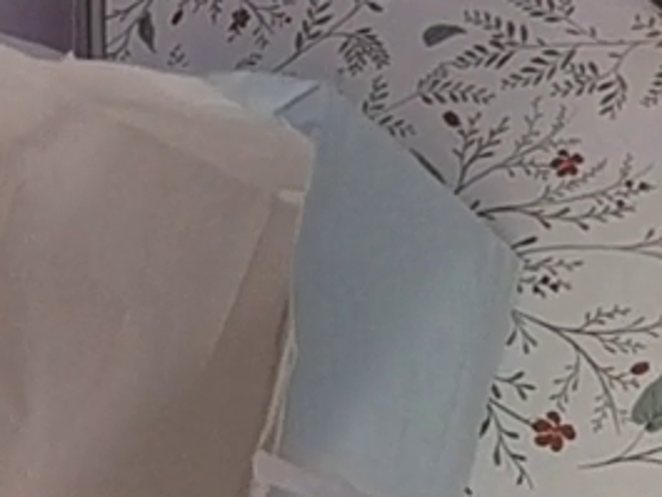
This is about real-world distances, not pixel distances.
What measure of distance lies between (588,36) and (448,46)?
0.239 feet

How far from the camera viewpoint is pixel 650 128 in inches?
14.82

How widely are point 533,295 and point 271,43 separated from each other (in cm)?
20.9

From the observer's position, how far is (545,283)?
0.386m

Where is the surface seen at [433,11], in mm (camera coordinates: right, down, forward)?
(53, -125, 435)

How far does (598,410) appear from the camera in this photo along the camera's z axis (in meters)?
0.366

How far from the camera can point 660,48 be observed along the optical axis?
1.247 ft

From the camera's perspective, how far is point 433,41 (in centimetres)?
43.2

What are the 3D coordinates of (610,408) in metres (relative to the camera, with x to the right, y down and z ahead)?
(0.125, 0.073, 0.364)

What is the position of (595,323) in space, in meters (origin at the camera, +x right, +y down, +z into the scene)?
(0.120, 0.034, 0.374)

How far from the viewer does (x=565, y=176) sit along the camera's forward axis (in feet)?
1.281

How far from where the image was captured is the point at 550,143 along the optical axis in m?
0.396

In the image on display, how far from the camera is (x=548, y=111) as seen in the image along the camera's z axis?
1.311ft

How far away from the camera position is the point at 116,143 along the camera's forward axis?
17.2 cm
